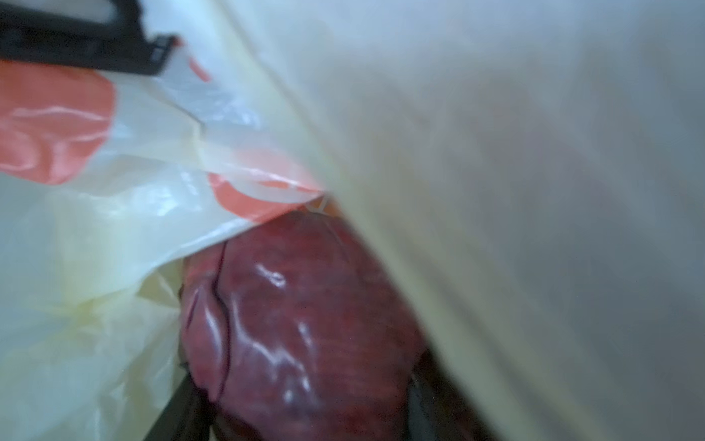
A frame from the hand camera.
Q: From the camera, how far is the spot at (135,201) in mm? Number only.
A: 74
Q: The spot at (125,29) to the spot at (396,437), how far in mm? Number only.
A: 101
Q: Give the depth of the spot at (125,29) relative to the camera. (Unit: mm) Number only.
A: 60
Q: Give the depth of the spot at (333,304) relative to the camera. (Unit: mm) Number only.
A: 77
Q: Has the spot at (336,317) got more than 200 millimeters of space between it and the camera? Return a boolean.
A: false
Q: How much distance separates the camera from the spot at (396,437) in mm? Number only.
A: 82
